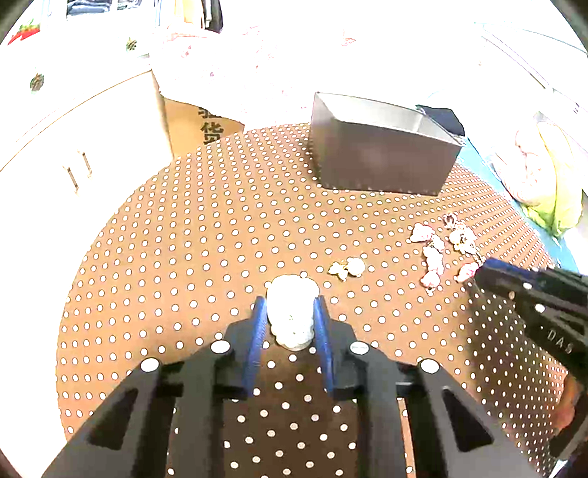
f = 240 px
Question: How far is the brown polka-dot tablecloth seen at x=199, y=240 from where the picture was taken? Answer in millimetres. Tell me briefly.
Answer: Its depth is about 161 mm.

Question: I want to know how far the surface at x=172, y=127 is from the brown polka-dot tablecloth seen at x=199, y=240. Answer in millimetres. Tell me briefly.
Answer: Just about 954 mm.

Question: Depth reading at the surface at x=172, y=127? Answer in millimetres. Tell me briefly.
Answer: Approximately 844 mm.

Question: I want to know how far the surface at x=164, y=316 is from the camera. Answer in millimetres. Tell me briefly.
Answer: Close to 121 mm.

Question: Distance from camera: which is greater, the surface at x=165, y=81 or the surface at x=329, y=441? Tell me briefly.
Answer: The surface at x=165, y=81, by depth.

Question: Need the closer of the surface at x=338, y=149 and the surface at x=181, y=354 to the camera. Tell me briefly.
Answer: Closer: the surface at x=181, y=354

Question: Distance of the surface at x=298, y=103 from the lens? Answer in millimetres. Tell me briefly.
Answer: That's 1096 mm.

